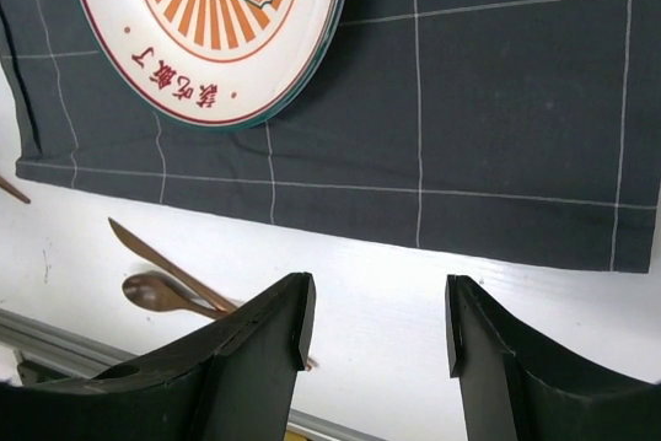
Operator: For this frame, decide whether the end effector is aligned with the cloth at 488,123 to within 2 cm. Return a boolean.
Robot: False
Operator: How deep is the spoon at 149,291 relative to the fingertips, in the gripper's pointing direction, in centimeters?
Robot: About 12.1 cm
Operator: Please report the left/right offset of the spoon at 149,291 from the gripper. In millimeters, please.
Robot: 191 mm to the left
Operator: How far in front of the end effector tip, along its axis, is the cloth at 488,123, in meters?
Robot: About 0.103 m
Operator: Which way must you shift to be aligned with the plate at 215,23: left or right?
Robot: Left
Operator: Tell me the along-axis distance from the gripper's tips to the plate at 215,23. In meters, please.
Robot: About 0.184 m
